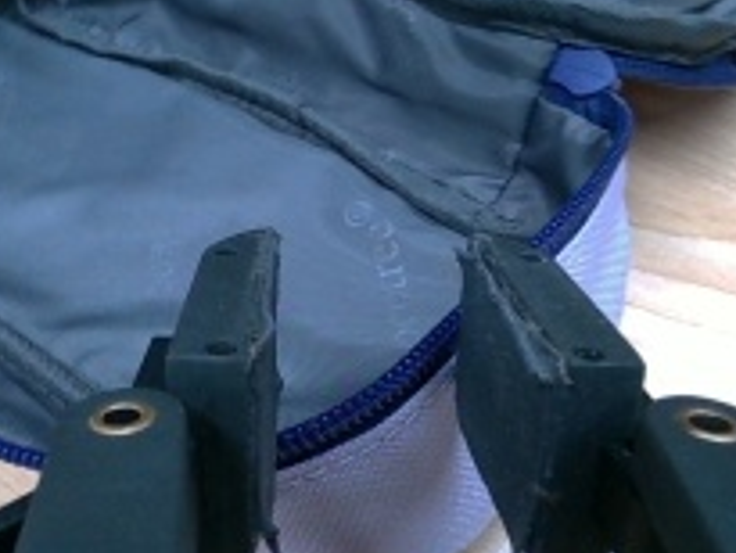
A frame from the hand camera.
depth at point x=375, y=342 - 6.2 inches
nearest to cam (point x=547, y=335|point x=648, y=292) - point x=547, y=335
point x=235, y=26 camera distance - 8.1 inches
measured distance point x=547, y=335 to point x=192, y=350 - 1.4 inches
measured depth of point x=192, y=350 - 2.9 inches
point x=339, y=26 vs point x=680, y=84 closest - point x=680, y=84
